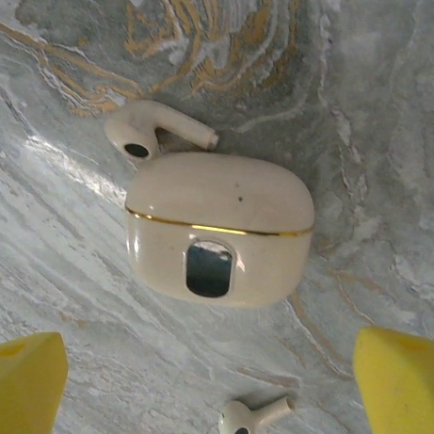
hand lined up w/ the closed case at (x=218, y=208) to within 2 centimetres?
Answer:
No
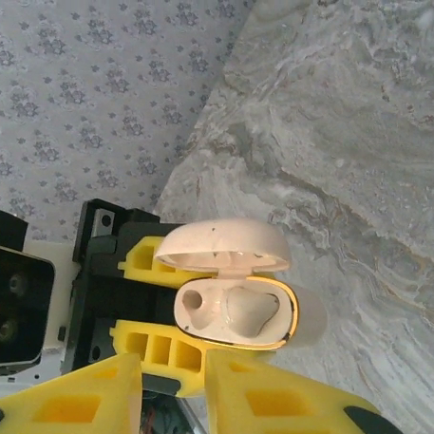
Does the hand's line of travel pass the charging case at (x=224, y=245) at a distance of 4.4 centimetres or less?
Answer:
Yes
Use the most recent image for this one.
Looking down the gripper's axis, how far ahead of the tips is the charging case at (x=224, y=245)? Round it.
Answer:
3 centimetres
